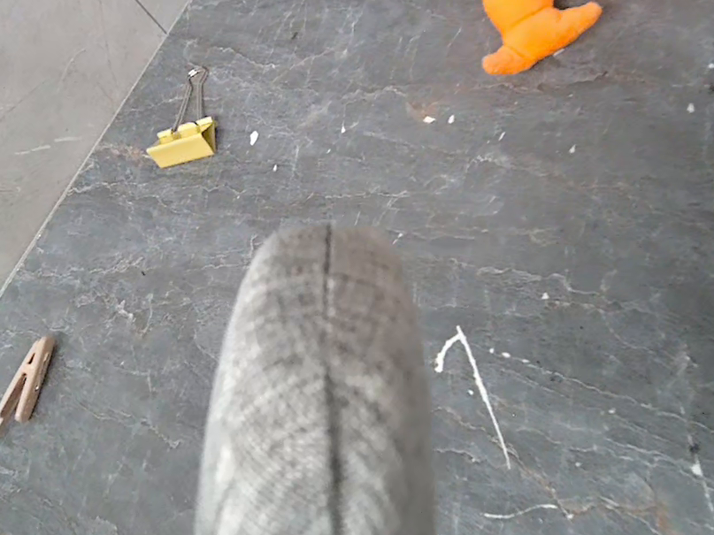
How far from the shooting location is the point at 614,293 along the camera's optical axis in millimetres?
301

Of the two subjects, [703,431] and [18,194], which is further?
[18,194]

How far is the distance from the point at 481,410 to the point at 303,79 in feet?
0.819

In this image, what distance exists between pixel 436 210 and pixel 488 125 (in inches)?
2.26

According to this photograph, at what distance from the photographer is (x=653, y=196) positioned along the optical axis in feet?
1.012

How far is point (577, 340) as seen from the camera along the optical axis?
0.985 feet

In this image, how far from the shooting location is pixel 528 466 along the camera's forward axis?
291mm

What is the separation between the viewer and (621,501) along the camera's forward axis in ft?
0.895

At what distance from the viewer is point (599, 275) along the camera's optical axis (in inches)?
12.05

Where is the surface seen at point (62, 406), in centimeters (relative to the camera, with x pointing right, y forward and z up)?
(-21.1, 41.3, -9.2)

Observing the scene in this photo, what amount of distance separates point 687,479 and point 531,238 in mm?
124

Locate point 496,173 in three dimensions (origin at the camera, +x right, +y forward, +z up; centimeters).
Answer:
(7.8, 34.5, 5.1)

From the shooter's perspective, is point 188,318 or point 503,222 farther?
point 188,318

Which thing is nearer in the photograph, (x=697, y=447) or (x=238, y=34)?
(x=697, y=447)

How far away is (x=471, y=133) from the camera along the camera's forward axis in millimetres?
359

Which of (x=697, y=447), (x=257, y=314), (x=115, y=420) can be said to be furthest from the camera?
(x=115, y=420)

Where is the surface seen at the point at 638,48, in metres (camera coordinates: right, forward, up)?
(0.153, 0.336, 0.113)

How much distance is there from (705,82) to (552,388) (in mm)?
168

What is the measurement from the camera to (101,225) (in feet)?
1.503

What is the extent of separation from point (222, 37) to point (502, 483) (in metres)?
0.373

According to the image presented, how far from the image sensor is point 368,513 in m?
0.072

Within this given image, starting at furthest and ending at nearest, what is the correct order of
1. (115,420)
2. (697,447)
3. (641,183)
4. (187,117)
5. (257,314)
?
(187,117) > (115,420) > (641,183) > (697,447) > (257,314)

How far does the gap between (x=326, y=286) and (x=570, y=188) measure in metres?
0.272
